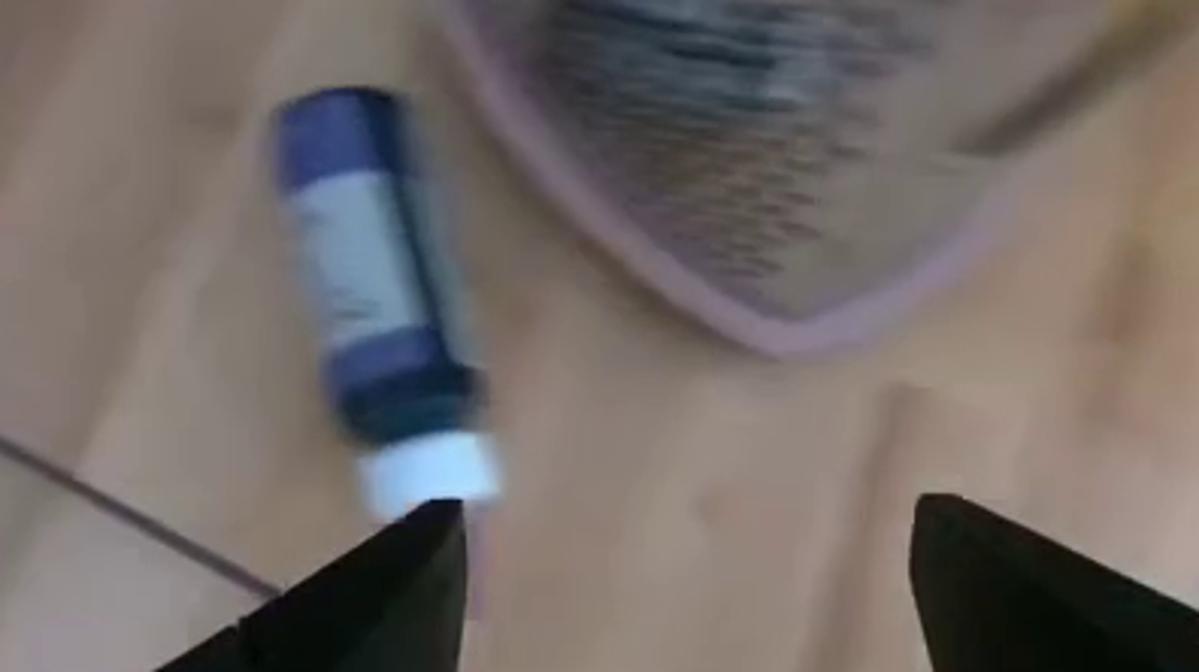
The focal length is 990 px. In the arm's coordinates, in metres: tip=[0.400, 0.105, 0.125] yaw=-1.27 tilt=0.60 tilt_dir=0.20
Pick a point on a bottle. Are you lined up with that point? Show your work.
Bottle: at (364, 228)
Going straight down, the gripper lands at: (621, 589)
Offset right in the image ≈ -0.059 m
Offset up in the image ≈ 0.075 m
Image right, in the arm's axes = (cos(yaw), sin(yaw)) = (cos(-1.27), sin(-1.27)) = (0.296, -0.955)
Image up, in the arm's axes = (-sin(yaw), cos(yaw)) = (0.955, 0.296)
Move = offset right · image right + offset up · image up = -0.059 · (0.296, -0.955) + 0.075 · (0.955, 0.296) = (0.054, 0.079) m
Target = tip + move = (0.400, 0.105) + (0.054, 0.079) = (0.454, 0.184) m
Distance to move = √(0.054² + 0.079²) = 0.096 m
Lined up (within 0.02 m)? 0.096 ≥ 0.02, so no
